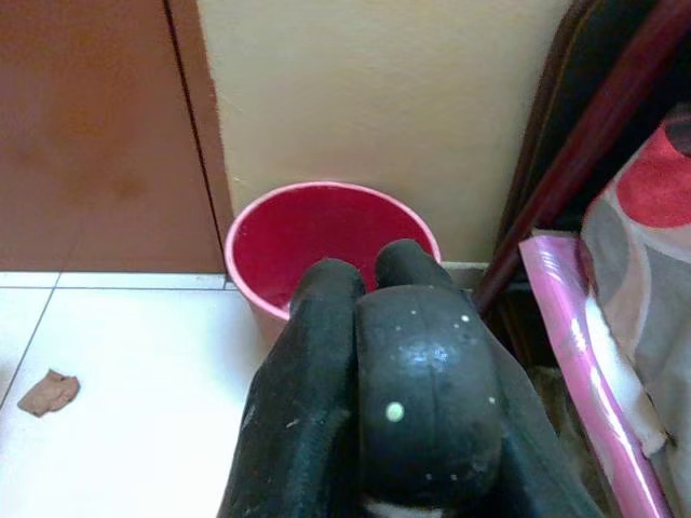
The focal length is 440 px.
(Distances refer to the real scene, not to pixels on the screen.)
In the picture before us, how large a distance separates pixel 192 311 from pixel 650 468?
733 millimetres

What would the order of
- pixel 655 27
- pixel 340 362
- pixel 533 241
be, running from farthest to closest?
pixel 533 241 > pixel 655 27 > pixel 340 362

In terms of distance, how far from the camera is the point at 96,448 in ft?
2.305

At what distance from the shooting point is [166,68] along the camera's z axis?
0.551 meters

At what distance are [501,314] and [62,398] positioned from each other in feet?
2.480

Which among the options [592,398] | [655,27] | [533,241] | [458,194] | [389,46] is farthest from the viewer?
[458,194]

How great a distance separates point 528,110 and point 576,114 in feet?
0.248

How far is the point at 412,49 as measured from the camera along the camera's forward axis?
529mm

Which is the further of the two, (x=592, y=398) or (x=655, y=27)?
(x=592, y=398)

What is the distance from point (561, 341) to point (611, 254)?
0.115 metres

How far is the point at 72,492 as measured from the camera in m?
0.666

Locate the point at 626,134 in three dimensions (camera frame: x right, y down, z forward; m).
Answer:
(0.304, -0.130, 0.477)

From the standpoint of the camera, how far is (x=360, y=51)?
529 millimetres

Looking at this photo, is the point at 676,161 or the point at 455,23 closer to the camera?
the point at 676,161

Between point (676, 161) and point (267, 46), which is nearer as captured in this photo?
point (676, 161)

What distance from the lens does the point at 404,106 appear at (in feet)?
1.933

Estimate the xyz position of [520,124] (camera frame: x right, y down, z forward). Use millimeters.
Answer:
(243, -181, 614)

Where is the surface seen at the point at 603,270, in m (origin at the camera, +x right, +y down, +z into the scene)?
(0.297, 0.018, 0.510)

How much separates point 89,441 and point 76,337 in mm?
197

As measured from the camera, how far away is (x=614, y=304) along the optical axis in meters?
0.486

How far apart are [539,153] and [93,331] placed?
80.9 centimetres

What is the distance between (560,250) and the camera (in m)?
0.576

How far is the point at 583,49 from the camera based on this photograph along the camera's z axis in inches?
18.92
